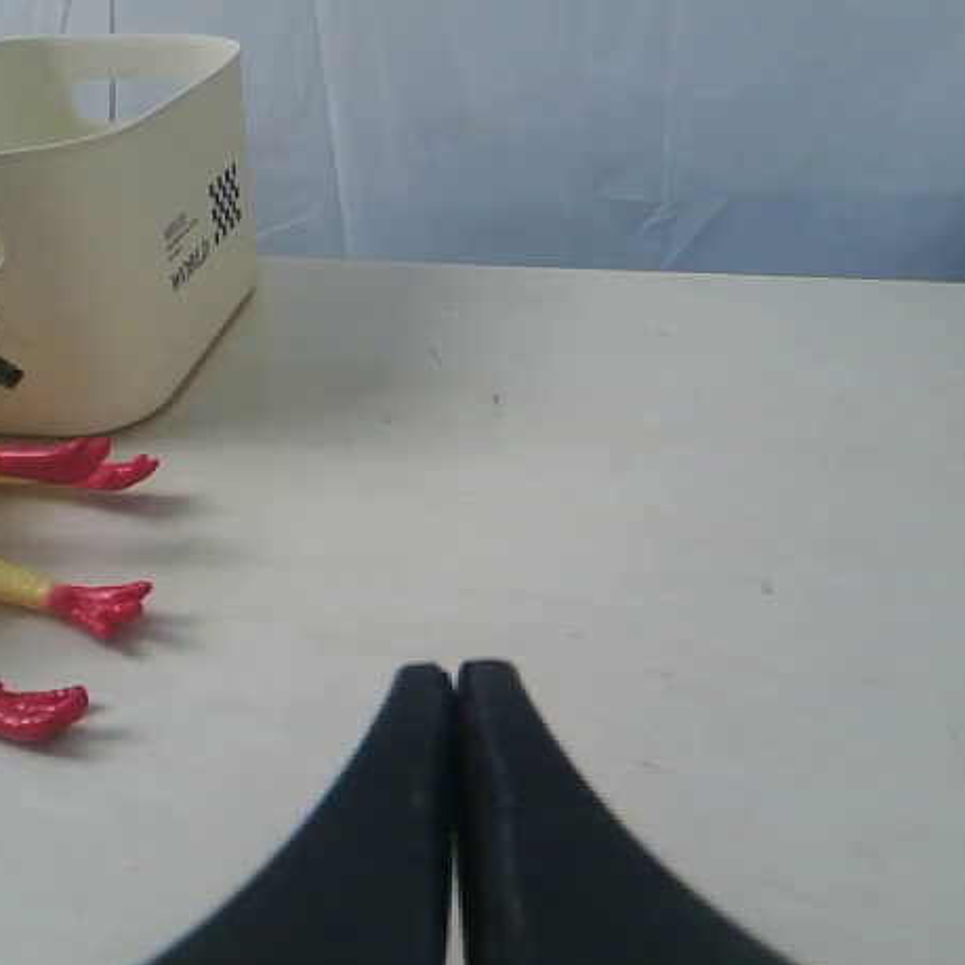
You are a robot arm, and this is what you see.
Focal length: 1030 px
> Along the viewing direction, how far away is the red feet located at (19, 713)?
34.1 cm.
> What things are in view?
A cream bin with printed text, yellow and red rubbery objects, a pale tabletop, a whitish sheet behind it, and black gripper fingers.
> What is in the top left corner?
A cream plastic bin
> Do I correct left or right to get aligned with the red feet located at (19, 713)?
Left.
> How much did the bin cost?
I can't tell the bin's price from the photo.
